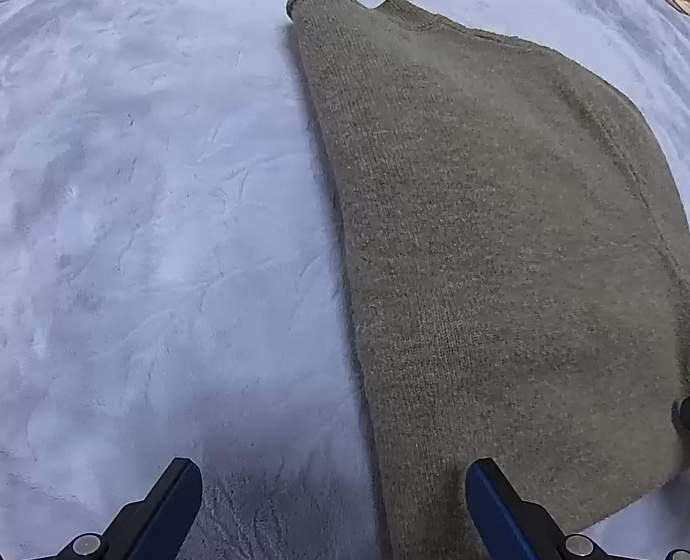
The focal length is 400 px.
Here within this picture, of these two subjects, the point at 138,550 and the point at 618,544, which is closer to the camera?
the point at 138,550

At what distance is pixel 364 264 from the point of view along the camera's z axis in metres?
0.14

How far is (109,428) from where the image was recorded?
133 mm

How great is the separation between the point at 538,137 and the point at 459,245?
79 mm

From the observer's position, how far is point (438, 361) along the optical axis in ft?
0.41

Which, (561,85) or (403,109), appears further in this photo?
(561,85)

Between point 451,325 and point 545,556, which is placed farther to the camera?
point 451,325

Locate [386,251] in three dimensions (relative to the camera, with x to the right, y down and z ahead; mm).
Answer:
(14, -10, 137)

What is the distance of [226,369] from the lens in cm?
14.8

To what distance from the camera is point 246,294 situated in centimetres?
15.8

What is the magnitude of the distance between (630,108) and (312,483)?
29.2 cm

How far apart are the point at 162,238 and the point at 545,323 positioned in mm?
158

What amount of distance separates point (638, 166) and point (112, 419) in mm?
291

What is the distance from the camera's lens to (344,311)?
0.16 meters

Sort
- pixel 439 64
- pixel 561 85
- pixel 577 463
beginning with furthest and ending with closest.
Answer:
1. pixel 561 85
2. pixel 439 64
3. pixel 577 463

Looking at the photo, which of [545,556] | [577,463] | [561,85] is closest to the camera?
[545,556]

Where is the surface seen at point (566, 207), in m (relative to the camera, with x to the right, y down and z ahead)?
(0.093, -0.035, 0.151)

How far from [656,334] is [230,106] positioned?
23.8 cm

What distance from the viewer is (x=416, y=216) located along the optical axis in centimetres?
13.7

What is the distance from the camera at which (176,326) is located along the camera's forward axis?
15.0cm

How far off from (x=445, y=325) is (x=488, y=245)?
0.109ft

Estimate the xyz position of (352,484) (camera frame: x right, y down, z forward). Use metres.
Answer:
(0.003, 0.079, 0.141)

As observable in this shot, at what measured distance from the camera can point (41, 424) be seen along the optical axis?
12.7 cm
